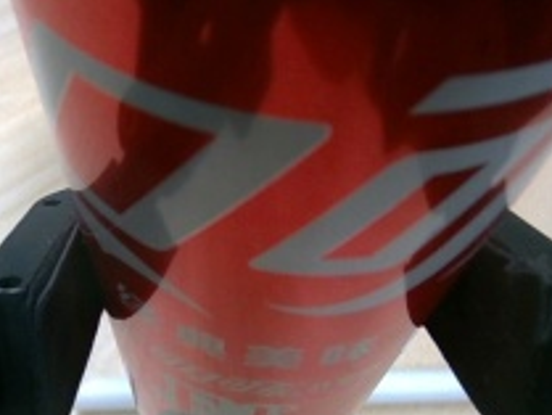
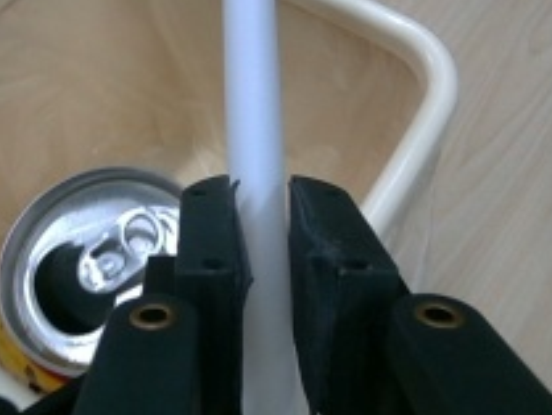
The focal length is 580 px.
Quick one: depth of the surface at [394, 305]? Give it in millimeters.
roughly 76 mm
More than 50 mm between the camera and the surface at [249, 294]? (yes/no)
yes
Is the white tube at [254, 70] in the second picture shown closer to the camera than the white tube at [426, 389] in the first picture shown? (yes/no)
yes
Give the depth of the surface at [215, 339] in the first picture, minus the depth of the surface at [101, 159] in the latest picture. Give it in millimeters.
-209 mm
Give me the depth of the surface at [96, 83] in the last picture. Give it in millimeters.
roughly 249 mm
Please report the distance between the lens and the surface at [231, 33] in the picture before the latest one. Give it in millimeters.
roughly 38 mm
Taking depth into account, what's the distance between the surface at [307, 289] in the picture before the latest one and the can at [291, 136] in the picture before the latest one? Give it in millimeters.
roughly 22 mm
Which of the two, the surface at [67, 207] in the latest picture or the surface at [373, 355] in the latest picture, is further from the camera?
the surface at [67, 207] in the latest picture
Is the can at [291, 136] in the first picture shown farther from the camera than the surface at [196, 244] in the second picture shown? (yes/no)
no
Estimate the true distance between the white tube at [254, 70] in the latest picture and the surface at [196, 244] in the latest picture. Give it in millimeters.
roughly 48 mm
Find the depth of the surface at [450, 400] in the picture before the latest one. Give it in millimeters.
roughly 236 mm
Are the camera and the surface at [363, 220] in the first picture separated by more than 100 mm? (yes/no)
no
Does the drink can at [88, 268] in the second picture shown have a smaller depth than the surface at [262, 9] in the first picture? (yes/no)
no
